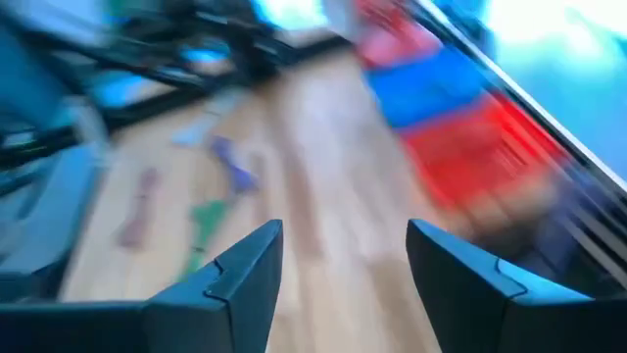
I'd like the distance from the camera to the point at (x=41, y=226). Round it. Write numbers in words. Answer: Twenty-four inches
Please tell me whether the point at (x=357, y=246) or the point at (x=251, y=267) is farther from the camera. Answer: The point at (x=357, y=246)
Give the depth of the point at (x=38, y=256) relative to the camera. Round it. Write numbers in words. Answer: Twenty-two inches
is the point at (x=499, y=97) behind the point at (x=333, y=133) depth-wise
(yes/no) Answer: No
